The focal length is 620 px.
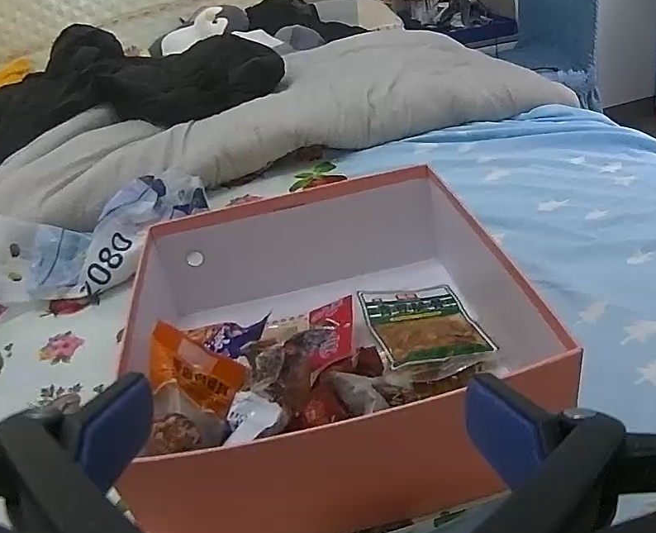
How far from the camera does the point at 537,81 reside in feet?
3.321

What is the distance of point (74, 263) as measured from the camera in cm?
78.1

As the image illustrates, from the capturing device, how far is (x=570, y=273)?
2.053 ft

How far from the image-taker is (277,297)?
674 millimetres

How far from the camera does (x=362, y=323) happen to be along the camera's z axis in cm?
57.9

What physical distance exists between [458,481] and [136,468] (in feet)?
0.688

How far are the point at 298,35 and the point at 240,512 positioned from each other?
1356mm

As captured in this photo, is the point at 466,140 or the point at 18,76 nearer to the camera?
the point at 466,140

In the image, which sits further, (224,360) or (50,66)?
(50,66)

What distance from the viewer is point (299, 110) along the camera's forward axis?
0.971m

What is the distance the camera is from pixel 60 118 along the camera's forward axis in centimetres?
107.1

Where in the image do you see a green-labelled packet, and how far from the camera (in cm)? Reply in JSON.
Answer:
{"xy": [420, 327], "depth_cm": 56.6}

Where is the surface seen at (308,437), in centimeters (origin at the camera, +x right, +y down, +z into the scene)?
(-1.1, 9.7, 33.9)

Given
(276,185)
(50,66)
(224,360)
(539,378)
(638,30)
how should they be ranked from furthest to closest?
(638,30) → (50,66) → (276,185) → (224,360) → (539,378)

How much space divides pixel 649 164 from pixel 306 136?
21.02 inches

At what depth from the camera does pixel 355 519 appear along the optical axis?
390mm

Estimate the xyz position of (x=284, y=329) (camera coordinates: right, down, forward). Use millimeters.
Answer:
(-41, 60, 580)

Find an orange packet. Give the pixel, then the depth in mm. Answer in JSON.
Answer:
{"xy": [189, 374], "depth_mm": 451}

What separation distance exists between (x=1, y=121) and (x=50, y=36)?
89.4 cm

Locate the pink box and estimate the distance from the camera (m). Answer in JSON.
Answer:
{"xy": [565, 358], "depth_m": 0.349}
